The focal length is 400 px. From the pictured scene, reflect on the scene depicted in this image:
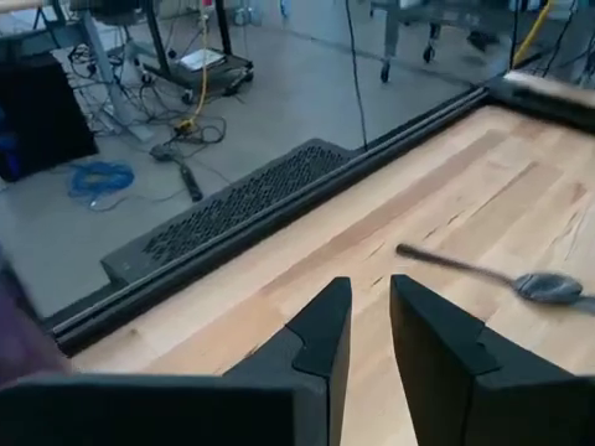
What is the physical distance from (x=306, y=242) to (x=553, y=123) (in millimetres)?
465

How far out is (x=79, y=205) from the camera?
193.4 centimetres

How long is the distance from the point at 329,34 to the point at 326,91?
1.303 metres

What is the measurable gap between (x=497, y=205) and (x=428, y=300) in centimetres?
43.3

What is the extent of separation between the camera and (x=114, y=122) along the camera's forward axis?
2.516m

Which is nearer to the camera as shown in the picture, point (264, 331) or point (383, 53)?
point (264, 331)

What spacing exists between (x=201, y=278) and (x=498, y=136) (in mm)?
473

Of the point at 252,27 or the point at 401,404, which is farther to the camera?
the point at 252,27

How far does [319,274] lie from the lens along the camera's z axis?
0.399 metres

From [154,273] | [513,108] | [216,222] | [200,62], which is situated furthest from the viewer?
[200,62]

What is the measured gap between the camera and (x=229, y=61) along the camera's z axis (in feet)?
9.678

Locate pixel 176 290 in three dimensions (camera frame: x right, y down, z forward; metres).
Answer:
(-0.115, 0.065, 0.395)

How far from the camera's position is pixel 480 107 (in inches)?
26.12

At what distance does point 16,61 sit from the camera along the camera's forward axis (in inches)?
78.50

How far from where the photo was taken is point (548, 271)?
37.3 centimetres

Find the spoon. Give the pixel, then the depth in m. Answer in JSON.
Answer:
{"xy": [554, 290], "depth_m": 0.352}

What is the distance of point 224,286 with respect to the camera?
397mm

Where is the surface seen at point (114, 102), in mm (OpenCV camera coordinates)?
(-1083, -720, 2497)
